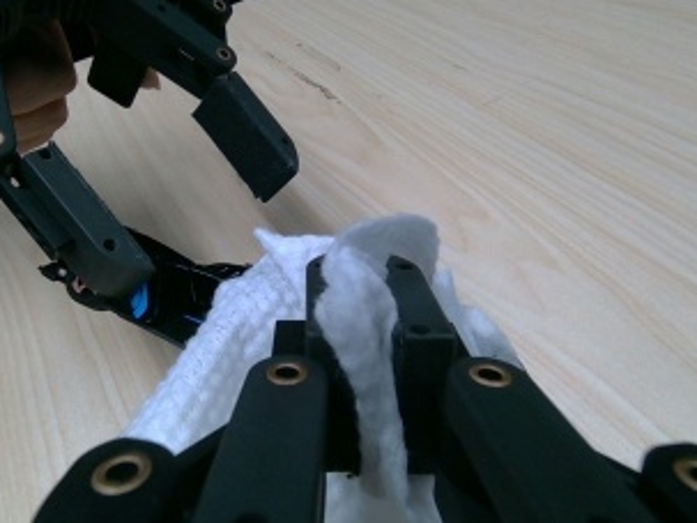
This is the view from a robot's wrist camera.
Work out how far the white cloth located at (362, 291) is from the spot at (530, 111).
Options: 24.7 cm | 52.6 cm
24.7 cm
Would you say the spot at (284, 74) or the white cloth located at (362, 291) is farther from the camera?
Options: the white cloth located at (362, 291) | the spot at (284, 74)
the spot at (284, 74)
how much behind the spot at (201, 261) is the spot at (530, 111)
Options: 6.0 cm | 3.6 cm
6.0 cm
